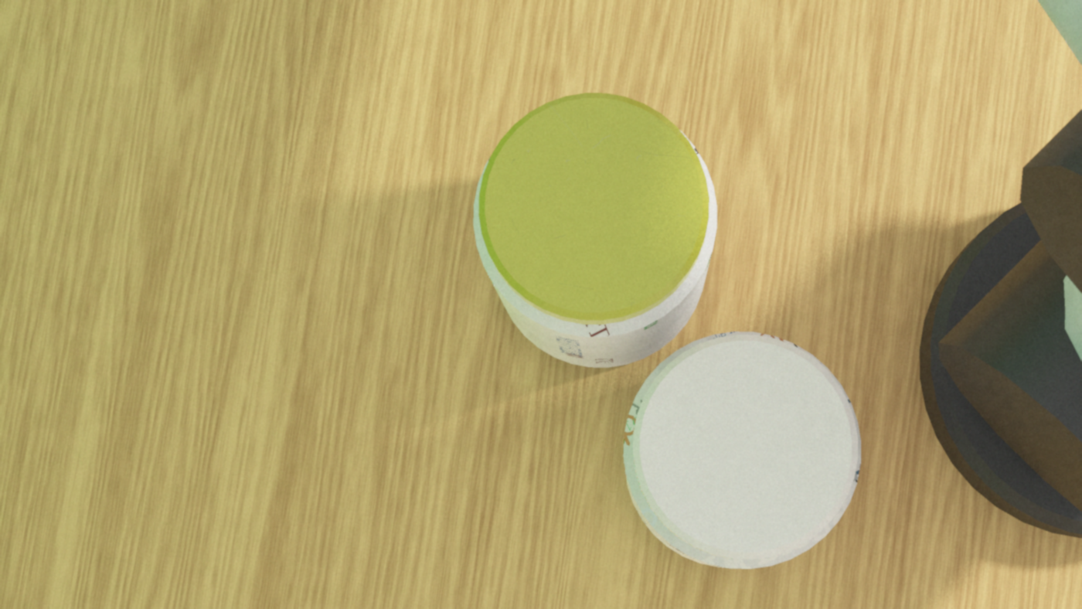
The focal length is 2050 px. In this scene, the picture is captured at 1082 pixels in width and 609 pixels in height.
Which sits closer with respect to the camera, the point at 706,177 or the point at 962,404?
the point at 706,177

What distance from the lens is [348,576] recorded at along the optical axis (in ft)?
2.328

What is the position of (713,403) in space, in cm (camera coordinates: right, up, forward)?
(5.1, -2.9, 60.1)

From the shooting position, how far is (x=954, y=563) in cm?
70.1

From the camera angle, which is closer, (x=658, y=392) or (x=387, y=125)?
(x=658, y=392)

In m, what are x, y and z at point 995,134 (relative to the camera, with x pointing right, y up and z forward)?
(0.159, 0.060, 0.718)

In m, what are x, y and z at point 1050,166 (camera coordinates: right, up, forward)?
(0.098, 0.026, 0.393)

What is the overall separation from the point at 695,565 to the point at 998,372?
0.165 m

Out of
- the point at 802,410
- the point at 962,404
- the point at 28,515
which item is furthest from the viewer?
the point at 28,515

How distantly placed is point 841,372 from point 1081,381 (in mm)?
153

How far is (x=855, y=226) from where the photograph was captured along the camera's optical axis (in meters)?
0.716

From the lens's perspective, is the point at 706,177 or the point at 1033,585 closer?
the point at 706,177

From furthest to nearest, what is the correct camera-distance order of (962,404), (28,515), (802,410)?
1. (28,515)
2. (962,404)
3. (802,410)

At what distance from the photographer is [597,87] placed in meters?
0.727

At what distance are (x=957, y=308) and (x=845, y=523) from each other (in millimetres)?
85

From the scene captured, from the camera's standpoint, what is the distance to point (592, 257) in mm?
594

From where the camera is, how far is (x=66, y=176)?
28.80 inches

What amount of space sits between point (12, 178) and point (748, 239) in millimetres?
262

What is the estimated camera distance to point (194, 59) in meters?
0.735

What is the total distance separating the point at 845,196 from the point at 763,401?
14.1 cm

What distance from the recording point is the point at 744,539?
59.6 centimetres

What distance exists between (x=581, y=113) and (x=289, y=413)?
18.1cm

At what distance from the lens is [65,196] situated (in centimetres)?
73.1
